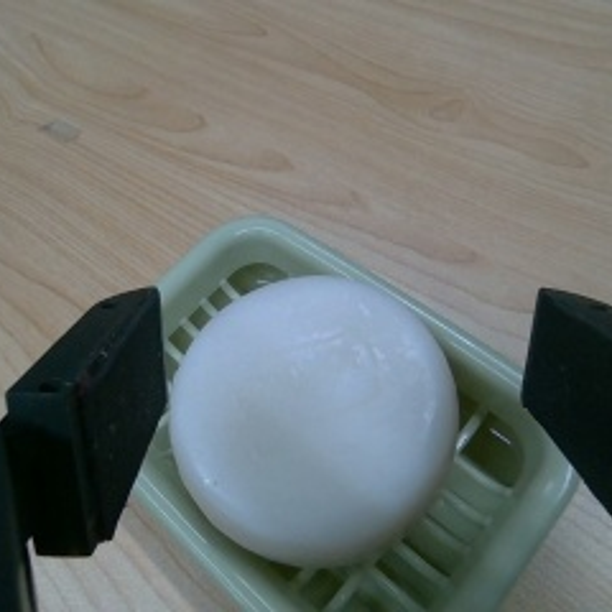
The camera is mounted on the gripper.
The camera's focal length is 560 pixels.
> Not the length, the width: how wide is the round white soap bar? No need to be exact. Answer in a sentence.
The physical width of the round white soap bar comes out to 6 cm.
